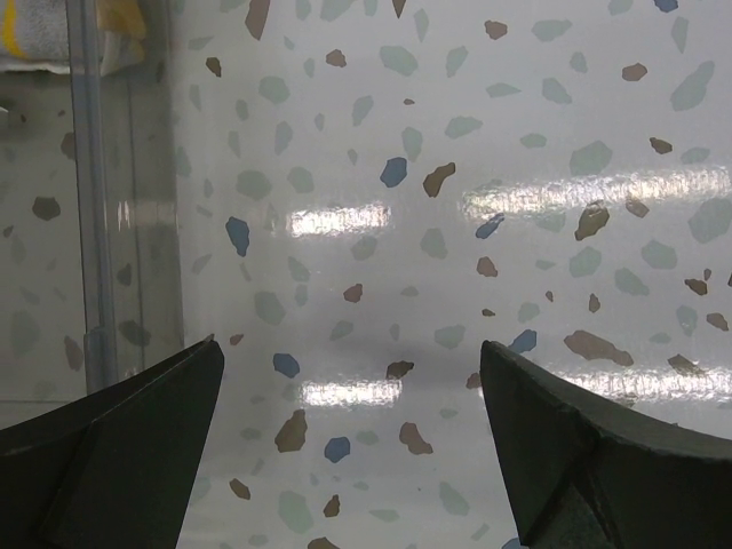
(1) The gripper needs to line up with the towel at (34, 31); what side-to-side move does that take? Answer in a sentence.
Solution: With respect to the gripper tips, the lateral displacement of the towel at (34, 31) is 15.3 cm left.
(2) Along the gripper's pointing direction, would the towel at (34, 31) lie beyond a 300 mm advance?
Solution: No.
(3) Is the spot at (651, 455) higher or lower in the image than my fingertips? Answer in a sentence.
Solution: In the image, the spot at (651, 455) appears lower than the fingertips.
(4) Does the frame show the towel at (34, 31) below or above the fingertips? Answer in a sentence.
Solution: The towel at (34, 31) appears above the fingertips in the frame.
